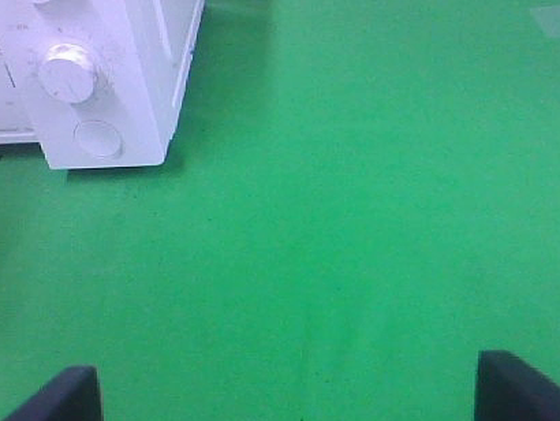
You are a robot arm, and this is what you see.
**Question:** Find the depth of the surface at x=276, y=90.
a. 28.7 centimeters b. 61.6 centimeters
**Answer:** b. 61.6 centimeters

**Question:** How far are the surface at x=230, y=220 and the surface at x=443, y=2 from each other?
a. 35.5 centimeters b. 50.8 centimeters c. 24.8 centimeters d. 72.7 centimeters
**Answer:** a. 35.5 centimeters

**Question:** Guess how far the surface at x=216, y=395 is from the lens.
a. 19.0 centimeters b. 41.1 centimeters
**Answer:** b. 41.1 centimeters

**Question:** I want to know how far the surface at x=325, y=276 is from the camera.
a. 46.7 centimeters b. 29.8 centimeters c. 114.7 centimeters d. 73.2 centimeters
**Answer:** a. 46.7 centimeters

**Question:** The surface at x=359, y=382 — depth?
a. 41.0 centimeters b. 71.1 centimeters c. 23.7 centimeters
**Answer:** a. 41.0 centimeters

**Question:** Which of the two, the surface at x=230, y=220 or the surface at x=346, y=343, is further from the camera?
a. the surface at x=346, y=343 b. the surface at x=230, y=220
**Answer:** b. the surface at x=230, y=220

